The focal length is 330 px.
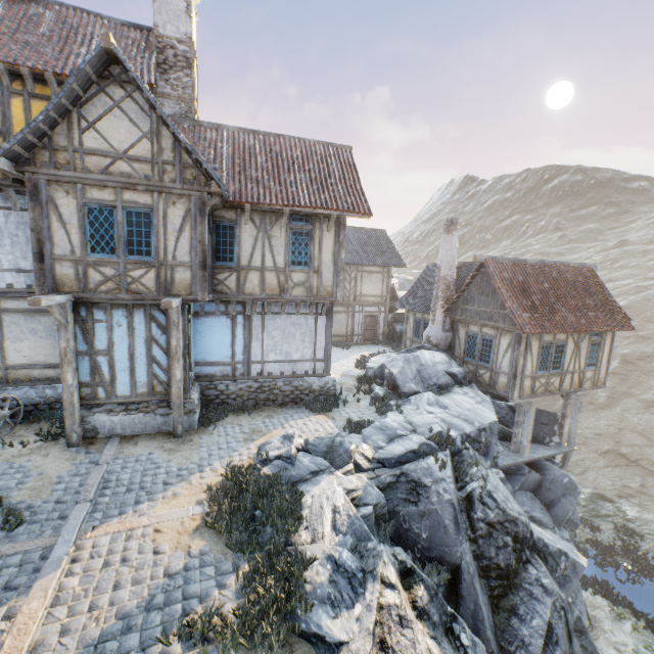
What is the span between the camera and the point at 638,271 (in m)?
52.5

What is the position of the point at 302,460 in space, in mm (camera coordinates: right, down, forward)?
(-592, 3288, 8062)

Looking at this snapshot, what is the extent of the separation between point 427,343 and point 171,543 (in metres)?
14.7

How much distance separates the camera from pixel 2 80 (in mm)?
8656

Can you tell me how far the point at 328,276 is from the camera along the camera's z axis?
11633 millimetres

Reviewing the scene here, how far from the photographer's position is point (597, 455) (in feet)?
83.9

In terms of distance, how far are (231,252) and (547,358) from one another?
1373cm

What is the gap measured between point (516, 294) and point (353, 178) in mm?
8574

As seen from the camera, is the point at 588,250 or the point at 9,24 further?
the point at 588,250

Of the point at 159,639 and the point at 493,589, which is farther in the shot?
the point at 493,589

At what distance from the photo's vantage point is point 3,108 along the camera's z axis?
28.8ft

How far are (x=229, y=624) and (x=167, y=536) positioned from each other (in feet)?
7.45

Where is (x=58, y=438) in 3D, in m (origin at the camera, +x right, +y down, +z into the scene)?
(-7.49, 3.12, 9.12)

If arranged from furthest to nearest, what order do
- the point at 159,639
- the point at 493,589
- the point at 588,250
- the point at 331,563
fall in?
the point at 588,250 → the point at 493,589 → the point at 331,563 → the point at 159,639

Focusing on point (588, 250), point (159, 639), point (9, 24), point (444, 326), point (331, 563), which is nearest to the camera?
point (159, 639)

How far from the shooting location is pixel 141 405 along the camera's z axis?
31.5 ft

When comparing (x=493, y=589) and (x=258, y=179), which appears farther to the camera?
(x=258, y=179)

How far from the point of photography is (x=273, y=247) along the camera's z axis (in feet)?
35.9

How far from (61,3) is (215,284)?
10.1m

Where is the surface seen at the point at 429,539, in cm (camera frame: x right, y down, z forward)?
(227, 468, 721)

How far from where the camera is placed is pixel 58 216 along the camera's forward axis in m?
8.20

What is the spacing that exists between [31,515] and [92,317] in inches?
186

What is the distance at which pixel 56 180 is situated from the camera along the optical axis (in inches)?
316
